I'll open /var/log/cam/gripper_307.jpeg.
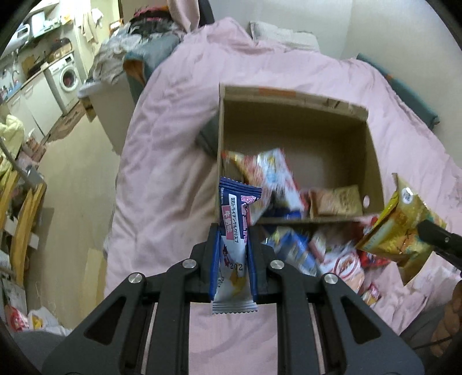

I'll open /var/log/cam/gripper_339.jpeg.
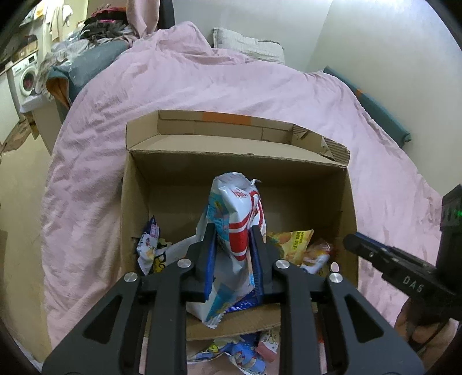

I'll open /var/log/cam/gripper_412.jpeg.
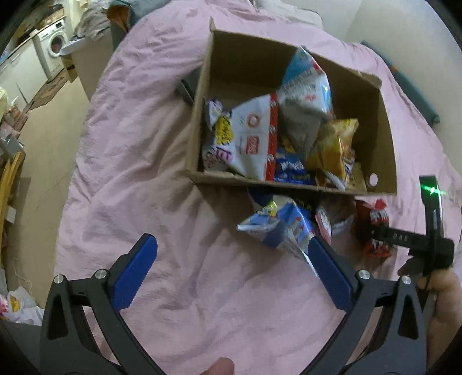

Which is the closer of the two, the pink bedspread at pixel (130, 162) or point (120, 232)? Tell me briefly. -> point (120, 232)
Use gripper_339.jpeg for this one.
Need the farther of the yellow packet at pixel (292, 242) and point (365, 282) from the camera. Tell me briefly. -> Probably point (365, 282).
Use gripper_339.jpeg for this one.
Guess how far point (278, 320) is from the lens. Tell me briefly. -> It's 143 mm away.
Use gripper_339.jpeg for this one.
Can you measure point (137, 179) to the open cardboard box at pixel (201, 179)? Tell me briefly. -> My estimate is 84 mm.
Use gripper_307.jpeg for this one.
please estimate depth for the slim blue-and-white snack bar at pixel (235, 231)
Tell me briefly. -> I'd estimate 103 mm.
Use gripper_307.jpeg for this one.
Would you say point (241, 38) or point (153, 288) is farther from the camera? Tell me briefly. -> Point (241, 38) is the more distant one.
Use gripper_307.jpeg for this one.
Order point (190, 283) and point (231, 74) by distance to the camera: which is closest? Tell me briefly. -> That's point (190, 283).
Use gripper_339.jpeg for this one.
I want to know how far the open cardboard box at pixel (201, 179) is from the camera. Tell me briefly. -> Depth: 232 mm.
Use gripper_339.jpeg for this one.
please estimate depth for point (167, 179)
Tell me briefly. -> Point (167, 179) sits about 220 mm away.
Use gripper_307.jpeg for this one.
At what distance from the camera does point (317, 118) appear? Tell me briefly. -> Its depth is about 276 mm.
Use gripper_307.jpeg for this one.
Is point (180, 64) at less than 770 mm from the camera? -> yes
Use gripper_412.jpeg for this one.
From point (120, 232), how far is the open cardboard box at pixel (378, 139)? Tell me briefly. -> About 383 mm, straight-line.
